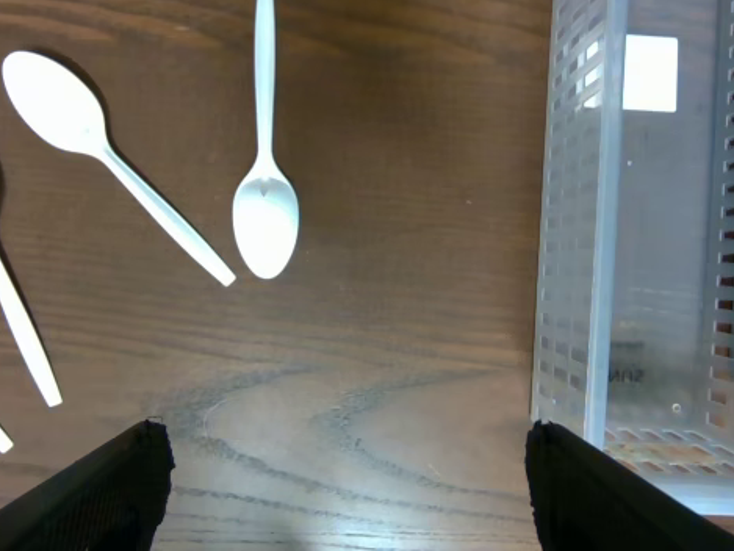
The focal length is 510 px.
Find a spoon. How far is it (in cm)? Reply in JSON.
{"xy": [55, 104], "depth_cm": 28.2}
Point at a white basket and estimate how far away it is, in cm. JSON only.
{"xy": [689, 338], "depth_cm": 30.7}
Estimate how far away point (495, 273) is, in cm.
30.2
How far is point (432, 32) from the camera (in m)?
0.298
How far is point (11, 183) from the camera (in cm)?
28.6
